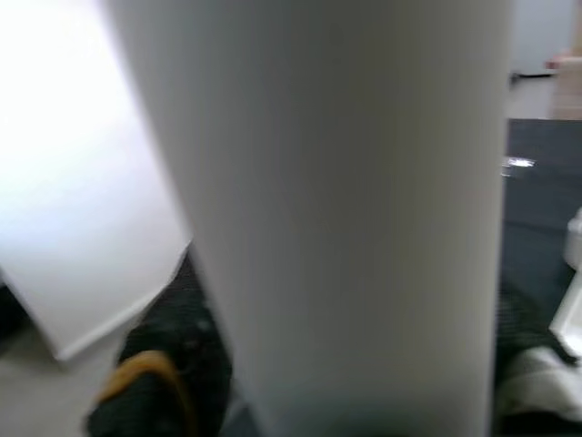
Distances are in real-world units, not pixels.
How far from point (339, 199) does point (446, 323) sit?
27mm

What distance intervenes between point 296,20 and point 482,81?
23mm

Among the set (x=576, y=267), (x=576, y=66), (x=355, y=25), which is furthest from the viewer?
(x=576, y=66)

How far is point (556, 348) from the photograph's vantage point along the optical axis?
6.4 centimetres

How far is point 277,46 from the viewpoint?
39 millimetres

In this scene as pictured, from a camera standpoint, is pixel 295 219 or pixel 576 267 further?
pixel 576 267

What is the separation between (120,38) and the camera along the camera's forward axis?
0.160 feet

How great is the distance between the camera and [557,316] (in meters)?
0.308

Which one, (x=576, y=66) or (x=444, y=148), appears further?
(x=576, y=66)

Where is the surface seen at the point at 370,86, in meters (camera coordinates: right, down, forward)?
(0.009, -0.014, 0.040)

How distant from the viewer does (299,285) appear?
2.08 inches

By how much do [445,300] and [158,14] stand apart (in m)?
0.053

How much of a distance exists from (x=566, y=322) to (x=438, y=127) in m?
0.325

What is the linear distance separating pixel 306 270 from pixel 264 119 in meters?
0.022

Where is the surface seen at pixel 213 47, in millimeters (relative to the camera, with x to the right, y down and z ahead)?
(-9, -19, 41)

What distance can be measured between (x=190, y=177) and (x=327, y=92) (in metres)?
0.024

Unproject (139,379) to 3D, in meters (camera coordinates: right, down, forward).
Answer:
(-0.025, 0.027, 0.061)

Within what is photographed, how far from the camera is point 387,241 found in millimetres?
48

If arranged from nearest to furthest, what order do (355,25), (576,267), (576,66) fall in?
(355,25) → (576,267) → (576,66)

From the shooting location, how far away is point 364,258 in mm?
49

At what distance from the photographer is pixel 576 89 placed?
2.823 ft

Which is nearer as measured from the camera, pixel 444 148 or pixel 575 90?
pixel 444 148

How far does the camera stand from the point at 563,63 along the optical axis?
85.5 cm
